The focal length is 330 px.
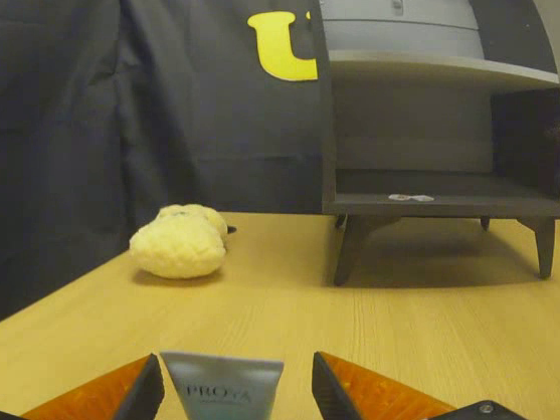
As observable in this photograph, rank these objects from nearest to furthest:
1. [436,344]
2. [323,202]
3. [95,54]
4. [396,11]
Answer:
1. [436,344]
2. [323,202]
3. [396,11]
4. [95,54]

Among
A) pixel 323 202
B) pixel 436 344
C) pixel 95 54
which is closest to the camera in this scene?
pixel 436 344

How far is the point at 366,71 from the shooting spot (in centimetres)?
37.9

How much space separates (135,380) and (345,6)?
75.0 cm

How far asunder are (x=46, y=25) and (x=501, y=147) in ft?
3.85

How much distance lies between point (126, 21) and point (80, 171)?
62.5 centimetres

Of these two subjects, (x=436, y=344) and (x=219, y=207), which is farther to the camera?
(x=219, y=207)

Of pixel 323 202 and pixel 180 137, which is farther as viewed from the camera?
pixel 180 137

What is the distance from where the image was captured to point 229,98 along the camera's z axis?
0.89 metres

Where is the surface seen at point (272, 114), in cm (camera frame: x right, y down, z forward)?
(-1.4, -30.5, 87.8)

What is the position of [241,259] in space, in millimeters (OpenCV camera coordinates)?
(-61, 93, 527)

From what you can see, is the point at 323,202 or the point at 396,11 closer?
the point at 323,202

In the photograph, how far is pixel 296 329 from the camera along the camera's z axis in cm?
32.2

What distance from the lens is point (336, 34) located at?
57.7 centimetres

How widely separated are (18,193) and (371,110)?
2.665ft

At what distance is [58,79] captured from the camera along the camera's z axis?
0.69 meters

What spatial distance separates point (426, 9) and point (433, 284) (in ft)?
2.04

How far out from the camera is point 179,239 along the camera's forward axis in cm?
42.8

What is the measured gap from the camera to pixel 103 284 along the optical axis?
0.43 metres

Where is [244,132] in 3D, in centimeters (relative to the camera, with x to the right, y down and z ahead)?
(-9.4, -25.0, 89.2)

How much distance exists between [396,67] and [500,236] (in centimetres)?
45.4

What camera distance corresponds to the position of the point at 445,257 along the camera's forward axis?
1.602ft

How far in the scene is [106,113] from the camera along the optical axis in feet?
2.76
